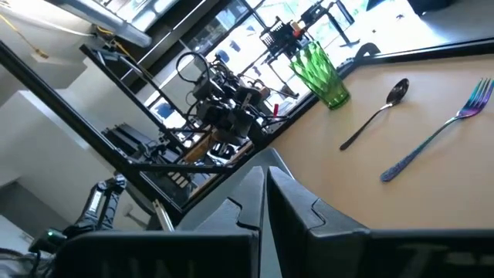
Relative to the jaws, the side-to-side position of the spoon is 25.5cm right.
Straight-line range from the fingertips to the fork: 33.2cm.
